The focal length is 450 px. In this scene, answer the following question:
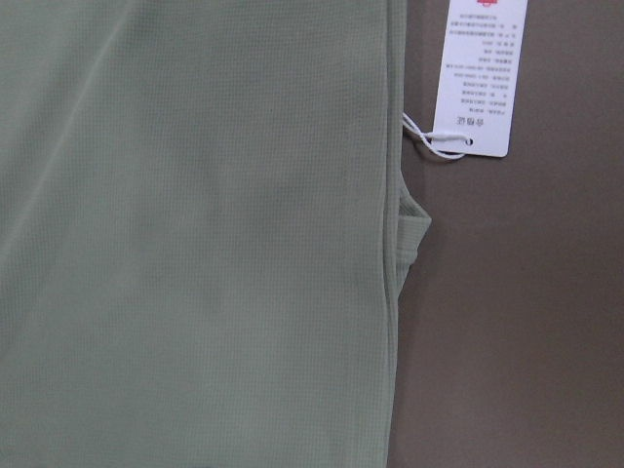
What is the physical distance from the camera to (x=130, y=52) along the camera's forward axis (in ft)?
0.878

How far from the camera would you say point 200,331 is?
0.855 ft

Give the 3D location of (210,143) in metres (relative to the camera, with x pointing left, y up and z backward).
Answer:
(0.060, 0.051, -0.261)

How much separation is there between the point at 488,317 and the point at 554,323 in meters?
0.033

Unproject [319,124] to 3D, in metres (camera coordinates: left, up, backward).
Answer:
(-0.003, 0.061, -0.253)

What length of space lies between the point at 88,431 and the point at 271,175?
0.617 feet

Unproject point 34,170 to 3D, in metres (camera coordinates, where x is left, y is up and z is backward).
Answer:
(0.171, 0.038, -0.276)

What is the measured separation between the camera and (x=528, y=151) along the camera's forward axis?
24.1 centimetres

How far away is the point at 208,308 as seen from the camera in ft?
0.854

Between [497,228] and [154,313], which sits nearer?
[497,228]

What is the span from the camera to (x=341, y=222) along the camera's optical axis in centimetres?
25.0

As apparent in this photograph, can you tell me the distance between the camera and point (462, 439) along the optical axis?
244 mm

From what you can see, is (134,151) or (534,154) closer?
(534,154)

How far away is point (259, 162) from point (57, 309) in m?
0.152

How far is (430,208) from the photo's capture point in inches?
9.76

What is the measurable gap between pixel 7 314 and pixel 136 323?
0.277ft

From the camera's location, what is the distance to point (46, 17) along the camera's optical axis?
276mm

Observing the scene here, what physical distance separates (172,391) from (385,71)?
0.219 m

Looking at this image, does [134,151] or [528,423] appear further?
[134,151]

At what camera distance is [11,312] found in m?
0.275

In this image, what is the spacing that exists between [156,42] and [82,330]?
0.177m
